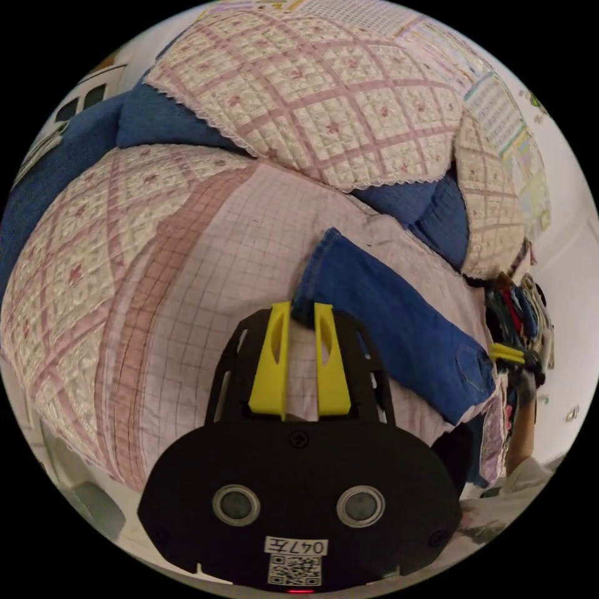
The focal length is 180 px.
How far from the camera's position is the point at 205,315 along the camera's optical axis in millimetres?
180

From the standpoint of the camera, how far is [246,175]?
1.031 feet

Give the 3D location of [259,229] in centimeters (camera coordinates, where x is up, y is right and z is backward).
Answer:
(12.0, -6.6, -26.1)

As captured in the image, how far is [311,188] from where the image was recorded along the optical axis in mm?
385

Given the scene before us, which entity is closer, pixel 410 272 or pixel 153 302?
pixel 153 302

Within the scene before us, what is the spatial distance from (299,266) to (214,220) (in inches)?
5.95

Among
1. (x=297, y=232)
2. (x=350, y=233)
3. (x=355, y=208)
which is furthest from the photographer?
(x=355, y=208)

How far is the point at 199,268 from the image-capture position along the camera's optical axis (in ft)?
0.65

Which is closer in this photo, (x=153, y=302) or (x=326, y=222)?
(x=153, y=302)

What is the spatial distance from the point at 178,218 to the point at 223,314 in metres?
0.18

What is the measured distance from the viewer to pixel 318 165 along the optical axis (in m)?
0.37

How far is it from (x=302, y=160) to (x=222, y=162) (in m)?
0.20

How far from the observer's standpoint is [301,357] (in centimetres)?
20.6

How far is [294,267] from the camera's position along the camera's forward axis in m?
0.26

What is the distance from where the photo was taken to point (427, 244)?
0.63 m

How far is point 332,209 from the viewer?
377 mm

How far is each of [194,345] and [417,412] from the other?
0.37 meters

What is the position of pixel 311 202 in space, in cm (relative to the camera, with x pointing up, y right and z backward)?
(23.0, 2.1, -35.7)

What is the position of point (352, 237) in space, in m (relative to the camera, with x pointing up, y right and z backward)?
(0.148, 0.112, -0.359)

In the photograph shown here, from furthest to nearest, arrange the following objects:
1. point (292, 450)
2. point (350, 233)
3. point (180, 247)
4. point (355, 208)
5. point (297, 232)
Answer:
point (355, 208), point (350, 233), point (297, 232), point (180, 247), point (292, 450)

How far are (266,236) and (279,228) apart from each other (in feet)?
0.12

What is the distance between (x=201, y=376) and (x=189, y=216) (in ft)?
0.76

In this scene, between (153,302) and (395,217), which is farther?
(395,217)
